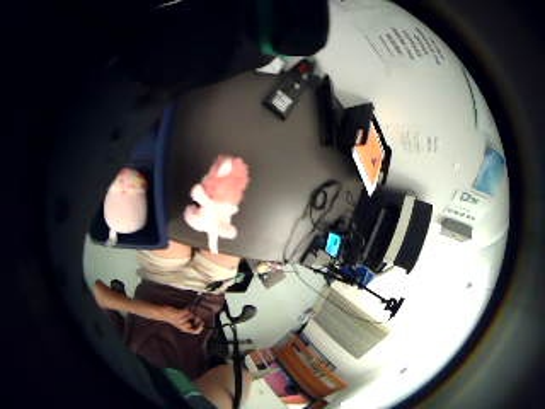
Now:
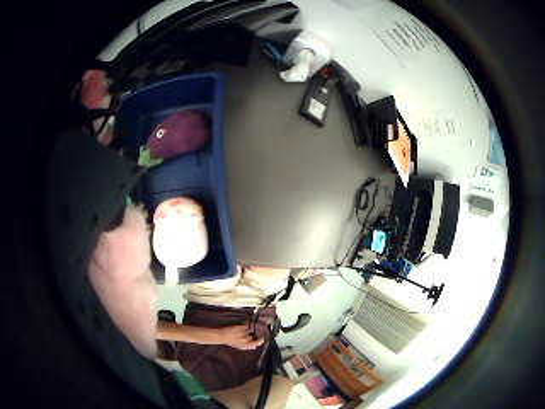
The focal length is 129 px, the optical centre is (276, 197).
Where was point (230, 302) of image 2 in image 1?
[177, 283]
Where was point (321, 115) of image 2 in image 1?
[285, 108]
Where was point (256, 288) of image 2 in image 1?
[202, 273]
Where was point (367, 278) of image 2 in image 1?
[329, 281]
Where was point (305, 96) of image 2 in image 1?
[275, 88]
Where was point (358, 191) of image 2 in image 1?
[315, 190]
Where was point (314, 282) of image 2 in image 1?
[273, 277]
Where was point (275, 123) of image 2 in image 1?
[234, 109]
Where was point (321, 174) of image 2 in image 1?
[274, 166]
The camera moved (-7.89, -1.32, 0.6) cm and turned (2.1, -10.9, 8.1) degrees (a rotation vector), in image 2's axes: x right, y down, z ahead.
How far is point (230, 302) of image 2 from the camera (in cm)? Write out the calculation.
Match in image 1: (177, 283)
Lens distortion: too large to triangulate
Depth ≈ 37.2 cm
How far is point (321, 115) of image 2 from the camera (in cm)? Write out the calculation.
Match in image 1: (285, 108)
Lens distortion: too large to triangulate
Depth ≈ 32.5 cm
